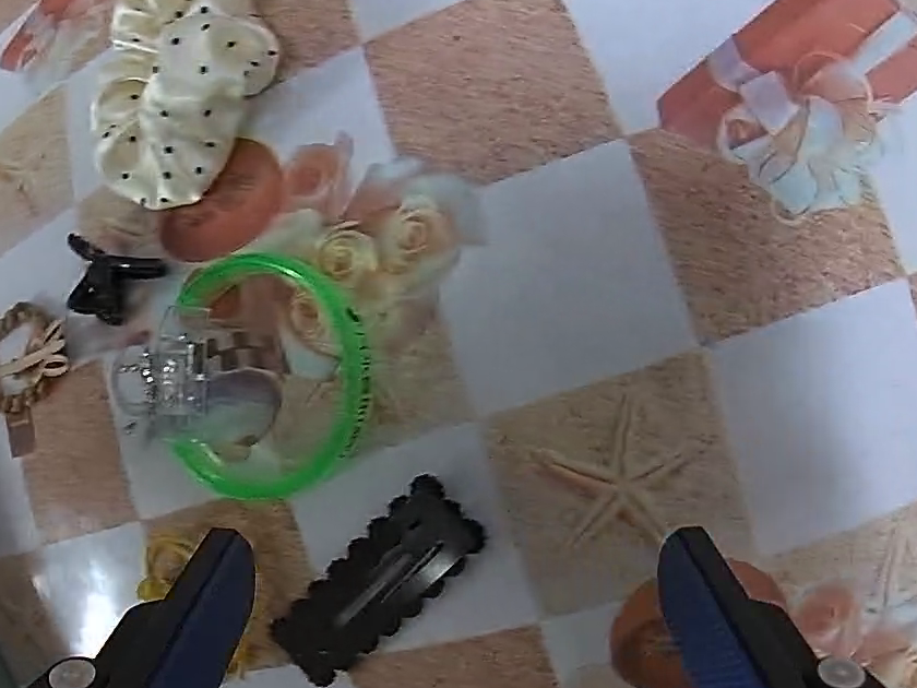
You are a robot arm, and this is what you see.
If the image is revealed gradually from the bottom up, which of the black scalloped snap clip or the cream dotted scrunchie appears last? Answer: the cream dotted scrunchie
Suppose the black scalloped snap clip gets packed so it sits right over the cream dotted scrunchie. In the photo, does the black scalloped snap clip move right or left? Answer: left
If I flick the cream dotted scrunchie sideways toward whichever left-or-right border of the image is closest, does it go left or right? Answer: left
